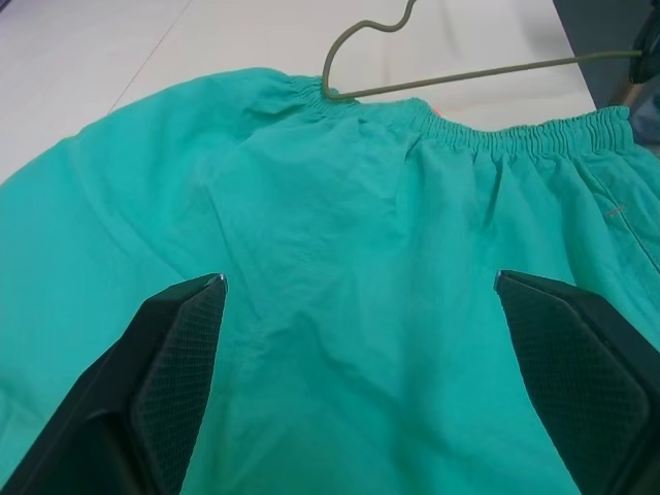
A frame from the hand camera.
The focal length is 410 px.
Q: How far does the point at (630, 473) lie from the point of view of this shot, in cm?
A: About 6.0 cm
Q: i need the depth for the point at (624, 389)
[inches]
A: About 2.4 in
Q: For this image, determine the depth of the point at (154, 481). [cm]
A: About 6.3 cm
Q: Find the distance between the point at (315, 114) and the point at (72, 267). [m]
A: About 0.172 m
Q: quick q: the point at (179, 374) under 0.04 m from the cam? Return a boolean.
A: False
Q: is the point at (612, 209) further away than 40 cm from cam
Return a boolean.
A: False
